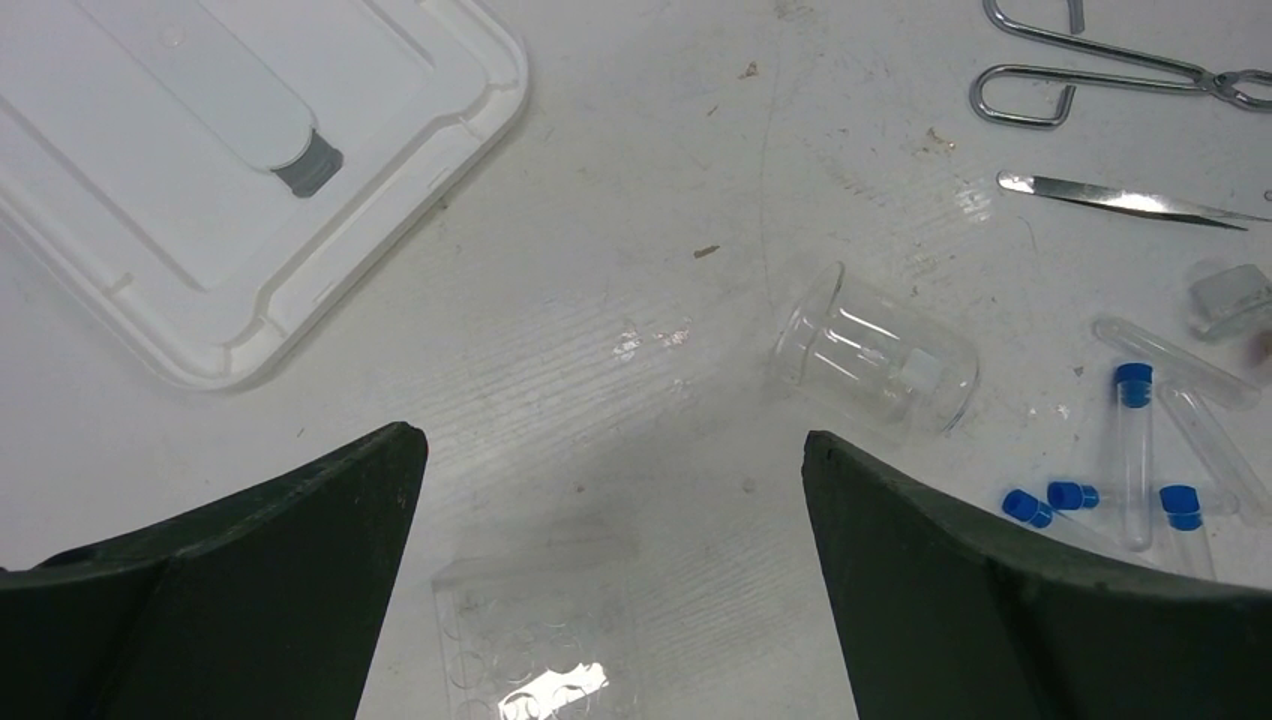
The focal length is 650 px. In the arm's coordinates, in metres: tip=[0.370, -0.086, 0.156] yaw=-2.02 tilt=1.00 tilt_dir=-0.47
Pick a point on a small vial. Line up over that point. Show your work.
Small vial: at (1133, 378)
Spot straight below the gripper: (612, 443)
Gap right in the image ≈ 0.240 m
Gap up in the image ≈ 0.030 m
Image right, in the arm's axes = (cos(yaw), sin(yaw)) = (cos(-2.02), sin(-2.02)) = (-0.434, -0.901)
Image up, in the arm's axes = (-sin(yaw), cos(yaw)) = (0.901, -0.434)
Move = gap right × image right + gap up × image up = 0.240 × (-0.434, -0.901) + 0.030 × (0.901, -0.434) = (-0.077, -0.229) m
Target = tip + move = (0.370, -0.086) + (-0.077, -0.229) = (0.293, -0.315) m
Length of the move = √((-0.077)² + (-0.229)²) = 0.242 m
Lined up already (within 0.02 m)? 0.242 ≥ 0.02, so no
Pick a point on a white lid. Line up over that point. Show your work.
White lid: at (240, 135)
Spot straight below the gripper: (612, 443)
Gap right in the image ≈ -0.175 m
Gap up in the image ≈ 0.140 m
Image right, in the arm's axes = (cos(yaw), sin(yaw)) = (cos(-2.02), sin(-2.02)) = (-0.434, -0.901)
Image up, in the arm's axes = (-sin(yaw), cos(yaw)) = (0.901, -0.434)
Move = gap right × image right + gap up × image up = -0.175 × (-0.434, -0.901) + 0.140 × (0.901, -0.434) = (0.202, 0.097) m
Target = tip + move = (0.370, -0.086) + (0.202, 0.097) = (0.572, 0.011) m
Length of the move = √(0.202² + 0.097²) = 0.224 m
Lined up already (within 0.02 m)? 0.224 ≥ 0.02, so no
